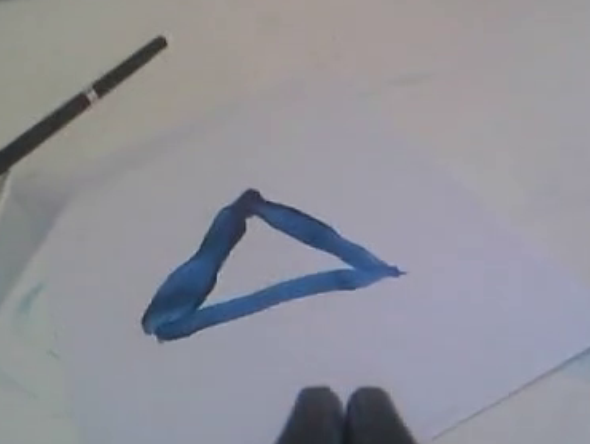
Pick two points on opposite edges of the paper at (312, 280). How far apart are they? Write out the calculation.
True span: about 21.4 cm
Opposite edges: (73, 403), (471, 199)
Span in the image = sqrt((471 - 73)^2 + (403 - 199)^2) = 447 px
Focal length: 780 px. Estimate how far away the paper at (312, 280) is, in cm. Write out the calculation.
Distance from the camera = focal length * true span / span in the image = 780 * 21.4 / 447 = 37.3 cm
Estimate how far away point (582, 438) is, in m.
0.284
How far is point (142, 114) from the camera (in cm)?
55.0
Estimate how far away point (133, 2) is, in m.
0.722
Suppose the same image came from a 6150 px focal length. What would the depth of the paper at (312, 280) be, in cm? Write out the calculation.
Distance from the camera = focal length * true span / span in the image = 6150 * 21.4 / 447 = 294.4 cm
